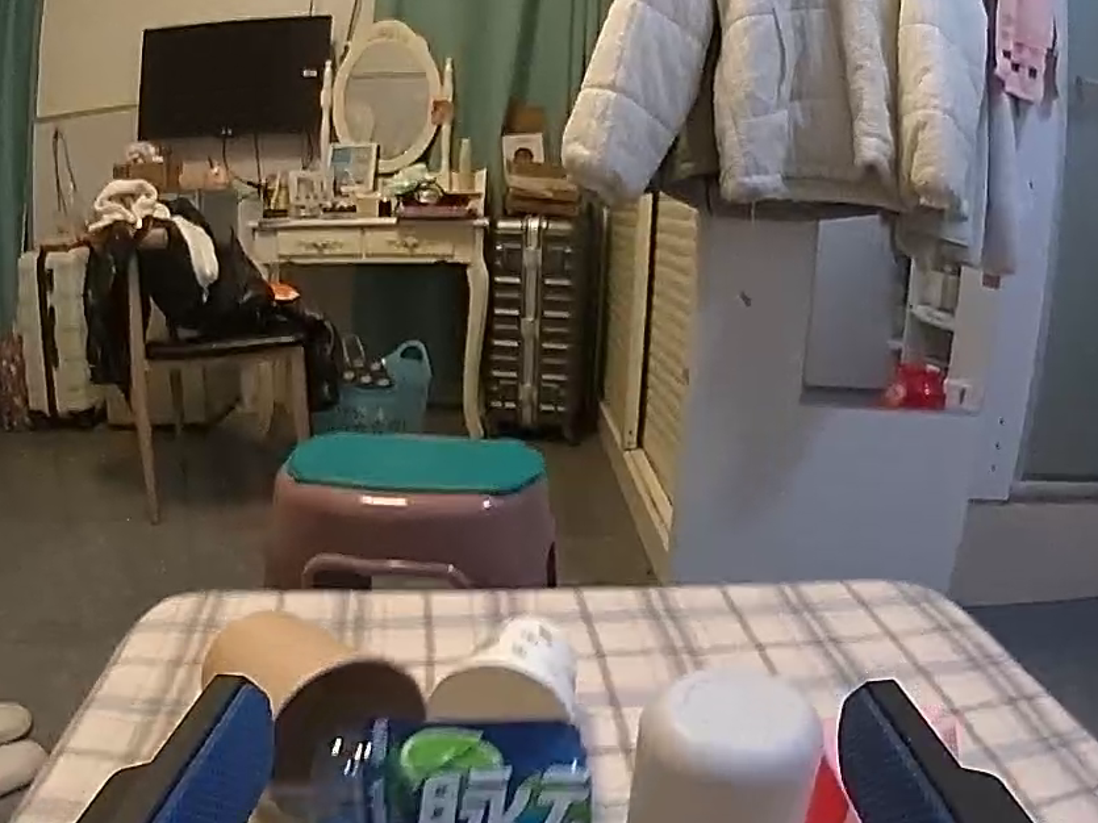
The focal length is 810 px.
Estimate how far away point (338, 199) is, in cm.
245.7
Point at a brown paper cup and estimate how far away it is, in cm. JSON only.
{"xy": [309, 701], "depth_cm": 32.1}
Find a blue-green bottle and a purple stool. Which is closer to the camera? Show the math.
Blue-green bottle: pixel (474, 799), depth ≈ 29.2 cm
Purple stool: pixel (414, 510), depth ≈ 86.6 cm
Compare the depths: 29.2 < 86.6
Closer to the camera: blue-green bottle
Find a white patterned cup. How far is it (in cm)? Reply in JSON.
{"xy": [513, 681], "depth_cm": 35.8}
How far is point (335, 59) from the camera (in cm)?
249.7
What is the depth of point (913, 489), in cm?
146.8
